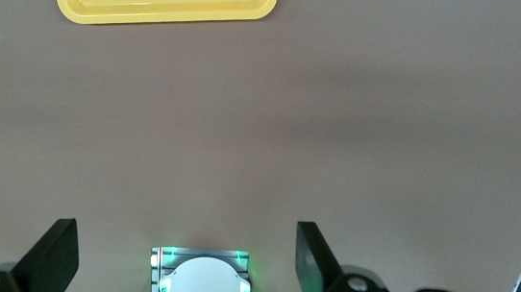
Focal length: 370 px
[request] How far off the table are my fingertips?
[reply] 47.0 centimeters
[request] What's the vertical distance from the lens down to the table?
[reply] 60.6 centimeters
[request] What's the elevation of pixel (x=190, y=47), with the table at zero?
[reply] 0.0 centimeters
